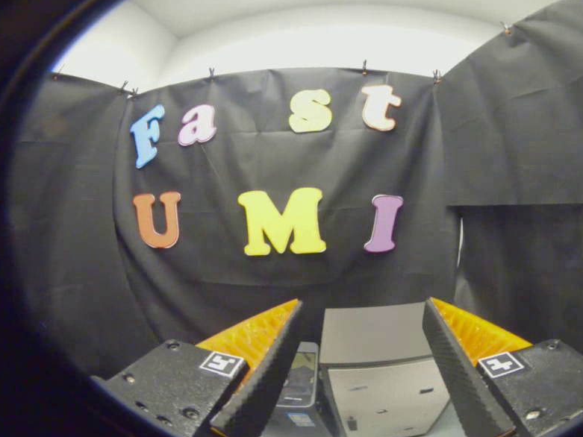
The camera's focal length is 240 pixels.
(1) i need the depth for the surface at [253, 271]
I need it in inches. Digits only.
Solution: 42.1
(2) What is the distance between the camera and the surface at [223, 137], in inches? Digits only.
Solution: 40.6
(3) Report the depth value at the surface at [310, 121]. I need it in inches. Digits only.
Solution: 39.0
